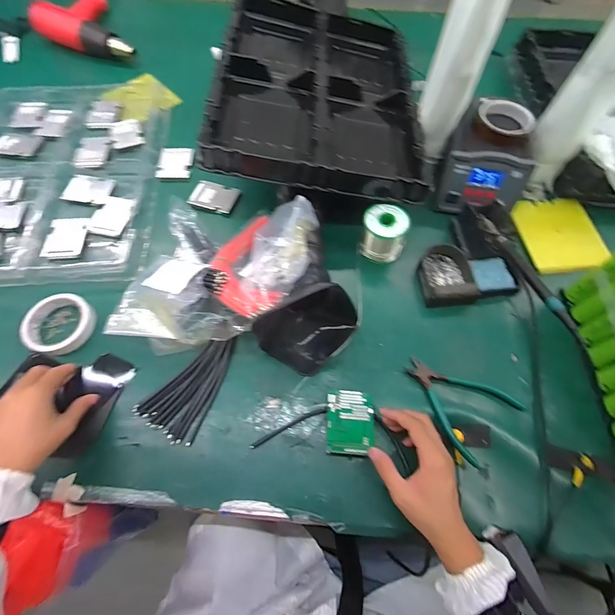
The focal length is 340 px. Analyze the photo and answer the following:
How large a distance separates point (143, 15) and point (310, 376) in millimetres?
1154

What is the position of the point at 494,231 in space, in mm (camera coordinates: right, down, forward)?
(288, -116, 521)

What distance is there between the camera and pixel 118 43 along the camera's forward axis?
30.34 inches

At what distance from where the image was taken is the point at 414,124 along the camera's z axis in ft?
1.859

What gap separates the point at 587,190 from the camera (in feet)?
1.909

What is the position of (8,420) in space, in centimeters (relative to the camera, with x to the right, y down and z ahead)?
(-31.9, 12.1, 36.2)

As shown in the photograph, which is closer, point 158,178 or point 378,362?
point 378,362

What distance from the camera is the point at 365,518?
0.406 meters

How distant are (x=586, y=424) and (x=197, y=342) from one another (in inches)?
20.79

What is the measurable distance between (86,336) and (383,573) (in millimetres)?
575

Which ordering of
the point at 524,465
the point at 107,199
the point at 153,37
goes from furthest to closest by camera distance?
the point at 153,37 → the point at 107,199 → the point at 524,465

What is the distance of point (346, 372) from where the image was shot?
0.490 m

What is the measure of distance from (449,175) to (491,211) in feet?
0.297

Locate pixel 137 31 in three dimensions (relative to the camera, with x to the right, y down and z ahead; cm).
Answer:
(-49.3, -79.9, 98.2)

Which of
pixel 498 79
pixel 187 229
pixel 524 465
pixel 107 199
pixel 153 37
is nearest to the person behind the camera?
pixel 524 465

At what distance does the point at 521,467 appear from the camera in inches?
16.64

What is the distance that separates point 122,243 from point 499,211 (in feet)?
1.988

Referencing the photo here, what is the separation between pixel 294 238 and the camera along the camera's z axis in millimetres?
443

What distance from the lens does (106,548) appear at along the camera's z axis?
1.701 ft

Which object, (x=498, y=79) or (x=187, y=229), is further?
(x=498, y=79)

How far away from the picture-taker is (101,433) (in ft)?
1.490

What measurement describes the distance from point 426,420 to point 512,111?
1.680 feet

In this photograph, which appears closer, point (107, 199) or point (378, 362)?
point (378, 362)
